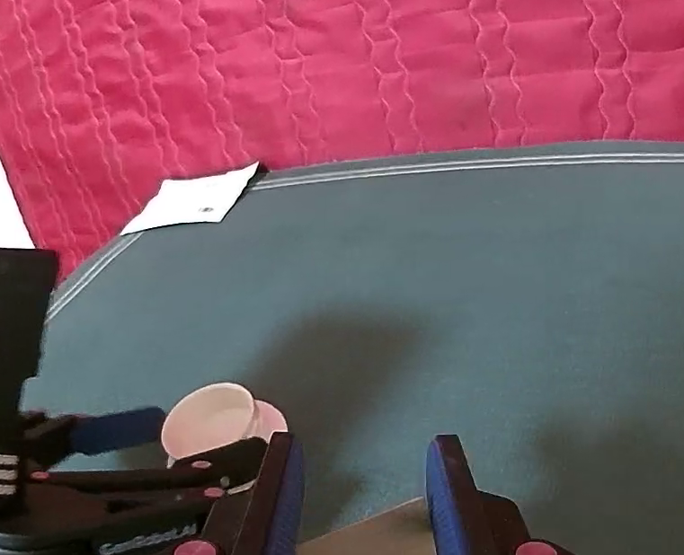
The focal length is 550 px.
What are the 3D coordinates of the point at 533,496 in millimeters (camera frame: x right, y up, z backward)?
(73, -83, -191)

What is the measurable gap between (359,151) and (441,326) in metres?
0.293

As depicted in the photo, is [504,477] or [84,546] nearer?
[84,546]

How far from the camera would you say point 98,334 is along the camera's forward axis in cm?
41.0

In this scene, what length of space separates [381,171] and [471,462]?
13.38 inches

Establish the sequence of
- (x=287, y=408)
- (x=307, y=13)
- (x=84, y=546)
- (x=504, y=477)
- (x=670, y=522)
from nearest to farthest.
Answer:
1. (x=84, y=546)
2. (x=670, y=522)
3. (x=504, y=477)
4. (x=287, y=408)
5. (x=307, y=13)

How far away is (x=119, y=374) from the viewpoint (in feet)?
1.152

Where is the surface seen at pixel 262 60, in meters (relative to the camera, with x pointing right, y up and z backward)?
(-0.082, 0.222, -0.533)

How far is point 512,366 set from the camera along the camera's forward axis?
25.3cm

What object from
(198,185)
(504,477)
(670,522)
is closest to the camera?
(670,522)

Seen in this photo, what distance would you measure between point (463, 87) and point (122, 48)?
409mm

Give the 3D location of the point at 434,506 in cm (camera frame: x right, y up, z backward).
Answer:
(1.9, -4.8, -10.8)

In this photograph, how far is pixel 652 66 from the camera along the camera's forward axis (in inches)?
15.24

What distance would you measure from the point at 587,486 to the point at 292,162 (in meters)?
0.467

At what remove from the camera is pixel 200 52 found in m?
0.555

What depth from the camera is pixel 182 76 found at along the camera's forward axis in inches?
22.91

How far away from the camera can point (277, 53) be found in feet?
1.718

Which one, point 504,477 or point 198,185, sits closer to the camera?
point 504,477

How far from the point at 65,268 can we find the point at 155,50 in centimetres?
47.9

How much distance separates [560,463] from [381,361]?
112 millimetres

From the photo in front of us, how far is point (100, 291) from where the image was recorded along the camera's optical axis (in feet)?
1.575

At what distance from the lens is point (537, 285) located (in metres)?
0.299

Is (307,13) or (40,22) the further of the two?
(40,22)
